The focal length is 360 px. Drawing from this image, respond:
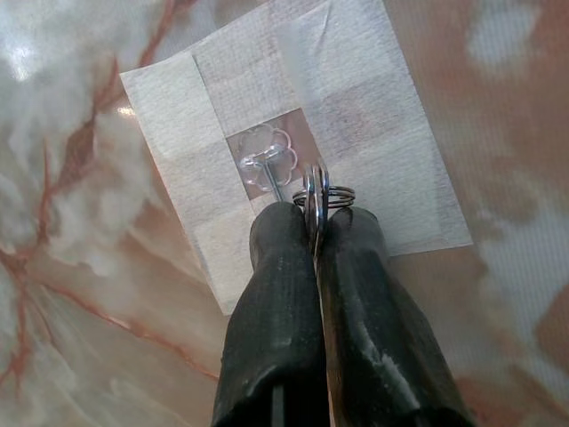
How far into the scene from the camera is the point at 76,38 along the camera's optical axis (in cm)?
14.0

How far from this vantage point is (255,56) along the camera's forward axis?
0.116 meters

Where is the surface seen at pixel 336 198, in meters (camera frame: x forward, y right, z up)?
(0.117, 0.015, 0.005)

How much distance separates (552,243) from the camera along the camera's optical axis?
10.3 cm

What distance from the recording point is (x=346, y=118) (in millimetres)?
112

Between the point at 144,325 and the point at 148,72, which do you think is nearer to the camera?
the point at 148,72

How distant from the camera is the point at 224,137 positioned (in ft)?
0.421

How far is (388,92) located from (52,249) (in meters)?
0.181

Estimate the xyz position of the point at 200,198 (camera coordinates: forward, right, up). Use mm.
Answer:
(139, -35, 6)

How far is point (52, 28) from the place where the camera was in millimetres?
142

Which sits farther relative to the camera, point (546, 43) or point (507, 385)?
point (507, 385)

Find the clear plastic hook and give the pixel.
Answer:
[263,163]

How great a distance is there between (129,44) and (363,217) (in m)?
0.106

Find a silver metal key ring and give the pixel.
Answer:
(321,190)

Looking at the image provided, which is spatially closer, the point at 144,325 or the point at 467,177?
the point at 467,177

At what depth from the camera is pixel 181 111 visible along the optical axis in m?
0.131

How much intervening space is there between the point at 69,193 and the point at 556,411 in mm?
211

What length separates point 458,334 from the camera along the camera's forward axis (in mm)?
120

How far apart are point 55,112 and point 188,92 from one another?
0.071 meters
